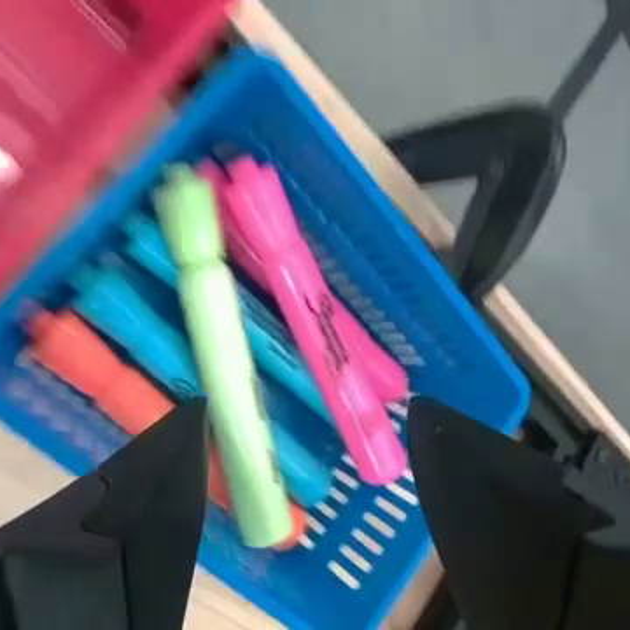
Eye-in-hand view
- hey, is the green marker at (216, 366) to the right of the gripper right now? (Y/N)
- N
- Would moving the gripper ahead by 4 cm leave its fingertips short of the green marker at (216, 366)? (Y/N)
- Y
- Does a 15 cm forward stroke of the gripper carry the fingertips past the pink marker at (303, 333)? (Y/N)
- Y
